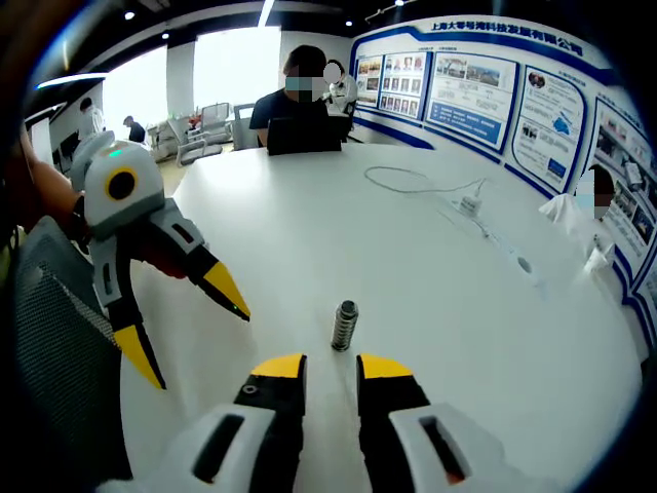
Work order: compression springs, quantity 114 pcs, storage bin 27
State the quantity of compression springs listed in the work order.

114 pcs

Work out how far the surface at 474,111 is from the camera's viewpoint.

The camera is 1524mm from the surface at 474,111.

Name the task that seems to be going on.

Picking up a small metal spring-like part

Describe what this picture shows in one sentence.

A gripper with yellow-tipped jaws reaches toward a small metal spring-like part standing on a white table, with a second gripper to the left and people and wall posters in the background.

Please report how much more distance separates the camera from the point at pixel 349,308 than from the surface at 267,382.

That's about 59mm.

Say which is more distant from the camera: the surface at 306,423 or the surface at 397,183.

The surface at 397,183.

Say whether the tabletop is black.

No, it is white.

